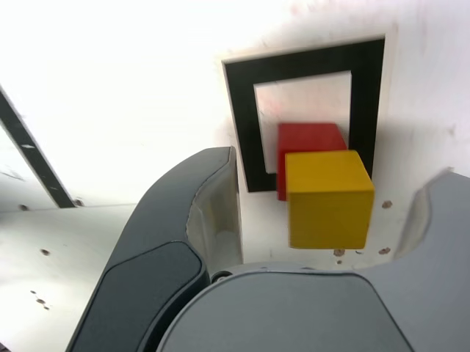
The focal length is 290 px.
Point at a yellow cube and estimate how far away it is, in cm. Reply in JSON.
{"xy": [330, 187], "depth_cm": 13.8}
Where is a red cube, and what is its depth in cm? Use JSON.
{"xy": [296, 137], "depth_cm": 18.4}
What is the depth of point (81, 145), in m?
0.234
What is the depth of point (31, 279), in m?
0.361
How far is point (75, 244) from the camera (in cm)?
31.0
